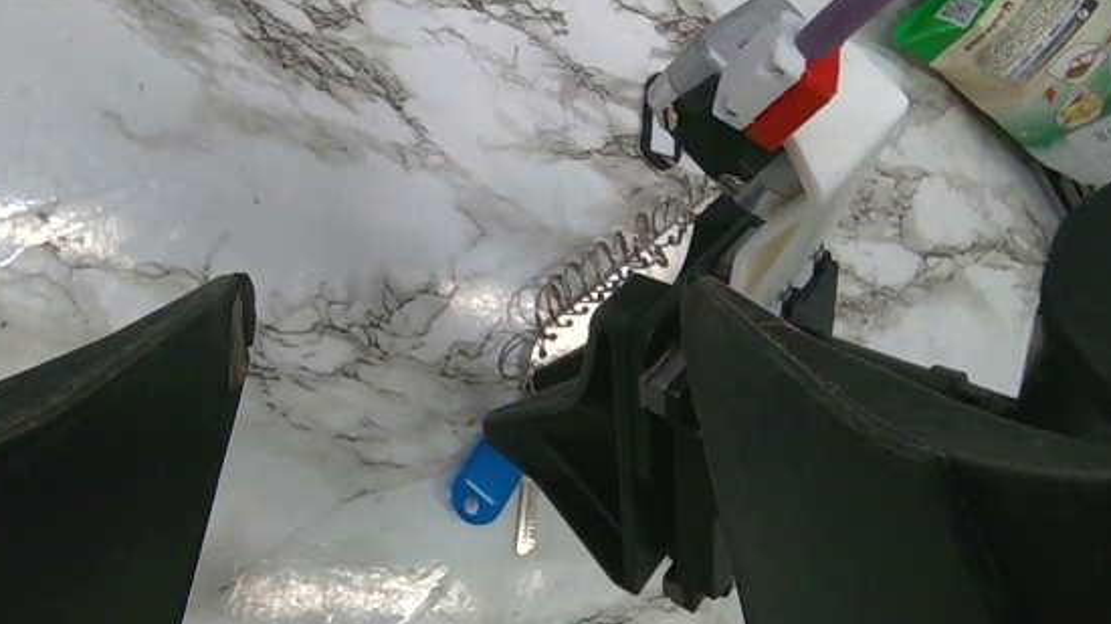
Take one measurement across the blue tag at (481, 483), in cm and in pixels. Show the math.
Physical size ≈ 2.1 cm
Edge pixels: (461, 471), (507, 500)
Size in the image = √((507 − 461)² + (500 − 471)²) = 54 px
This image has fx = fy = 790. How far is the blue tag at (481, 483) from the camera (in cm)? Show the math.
Depth = focal length × physical size ÷ size in the image = 790 × 2.1 ÷ 54 = 30.7 cm
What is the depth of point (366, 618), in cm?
28.1
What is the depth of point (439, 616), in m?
0.294
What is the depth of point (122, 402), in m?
0.098
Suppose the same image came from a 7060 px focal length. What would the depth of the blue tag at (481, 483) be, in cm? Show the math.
Depth = focal length × physical size ÷ size in the image = 7060 × 2.1 ÷ 54 = 274.6 cm
